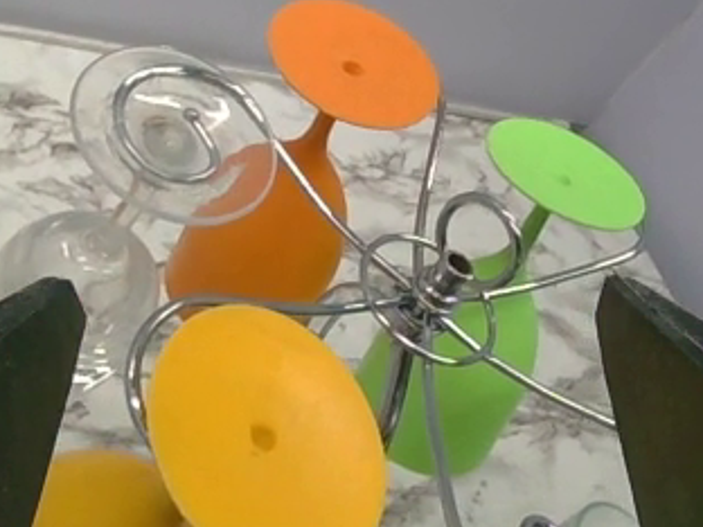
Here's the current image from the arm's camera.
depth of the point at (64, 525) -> Roughly 28.1 centimetres from the viewpoint.
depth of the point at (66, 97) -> Roughly 73.6 centimetres from the viewpoint.
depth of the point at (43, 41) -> Roughly 76.4 centimetres from the viewpoint.
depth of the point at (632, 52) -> Roughly 105.5 centimetres from the viewpoint.
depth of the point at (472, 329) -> Roughly 33.3 centimetres from the viewpoint.
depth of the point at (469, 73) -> Roughly 99.4 centimetres from the viewpoint.
